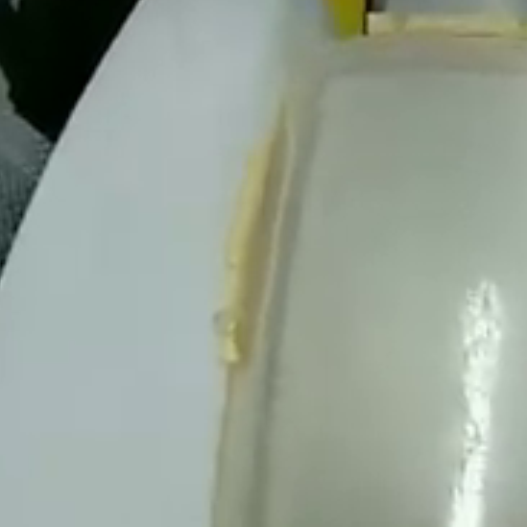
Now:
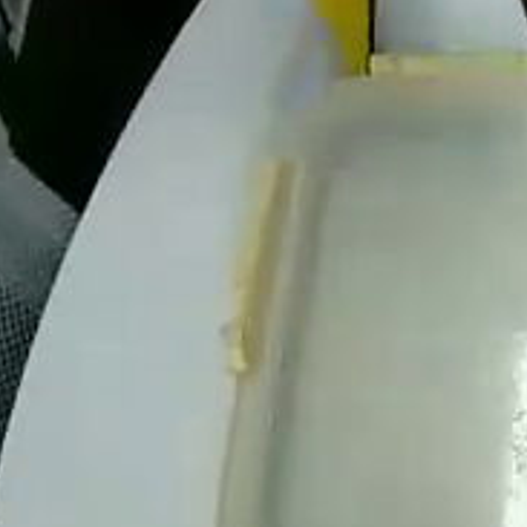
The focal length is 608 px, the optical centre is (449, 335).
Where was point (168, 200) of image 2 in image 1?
[156, 119]
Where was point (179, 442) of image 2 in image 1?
[161, 403]
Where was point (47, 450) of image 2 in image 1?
[11, 417]
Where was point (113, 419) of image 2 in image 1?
[84, 377]
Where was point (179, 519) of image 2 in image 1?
[160, 500]
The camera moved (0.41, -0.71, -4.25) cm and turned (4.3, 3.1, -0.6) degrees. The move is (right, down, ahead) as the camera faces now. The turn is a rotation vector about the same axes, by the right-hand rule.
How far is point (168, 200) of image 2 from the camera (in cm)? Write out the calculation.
Same point in image 1: (156, 119)
Lens distortion: too large to triangulate
Estimated depth ≈ 23.1 cm
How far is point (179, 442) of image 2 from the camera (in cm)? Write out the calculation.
Same point in image 1: (161, 403)
Lens distortion: too large to triangulate
Estimated depth ≈ 18.6 cm
